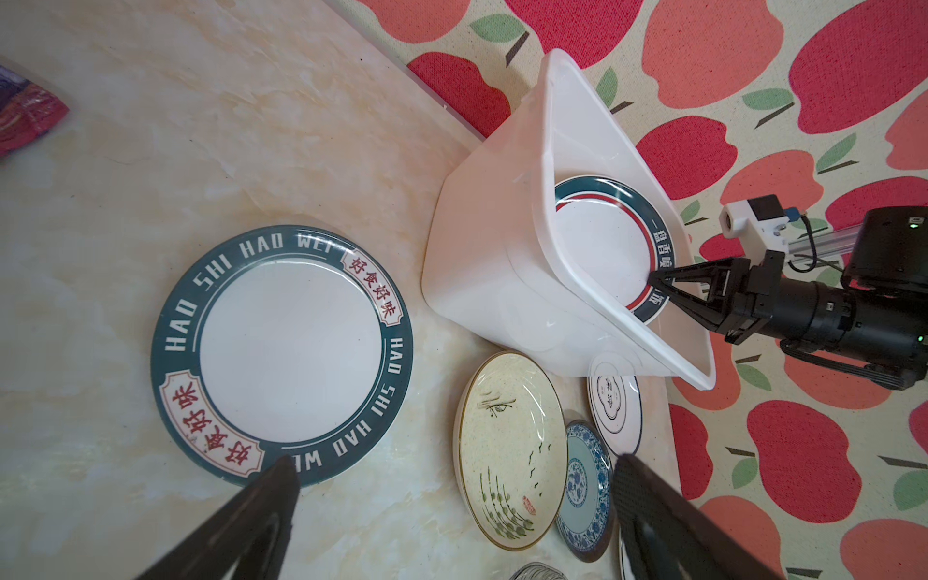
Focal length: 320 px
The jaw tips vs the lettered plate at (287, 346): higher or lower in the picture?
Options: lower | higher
lower

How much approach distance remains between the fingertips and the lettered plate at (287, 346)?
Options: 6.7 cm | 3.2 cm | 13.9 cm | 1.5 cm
13.9 cm

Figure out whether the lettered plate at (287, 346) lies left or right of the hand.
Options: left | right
left

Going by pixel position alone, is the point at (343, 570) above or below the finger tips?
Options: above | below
below

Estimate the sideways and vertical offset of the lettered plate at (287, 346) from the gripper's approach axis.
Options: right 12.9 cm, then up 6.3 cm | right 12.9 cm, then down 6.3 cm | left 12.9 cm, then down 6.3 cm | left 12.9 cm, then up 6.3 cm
left 12.9 cm, then down 6.3 cm

